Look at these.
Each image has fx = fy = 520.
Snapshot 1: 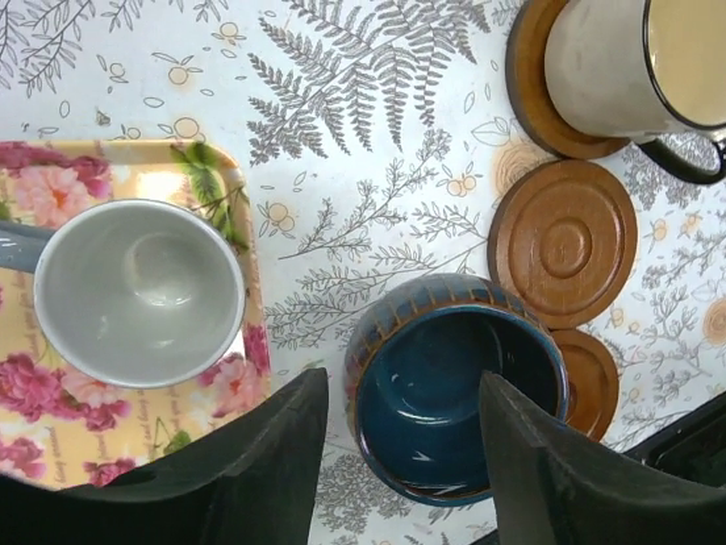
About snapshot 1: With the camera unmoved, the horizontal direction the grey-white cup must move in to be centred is right.
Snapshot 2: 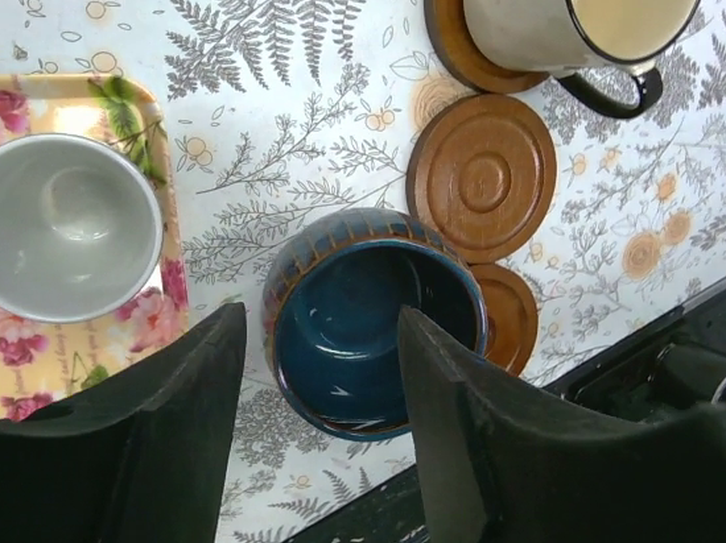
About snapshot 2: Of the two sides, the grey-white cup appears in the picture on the left.
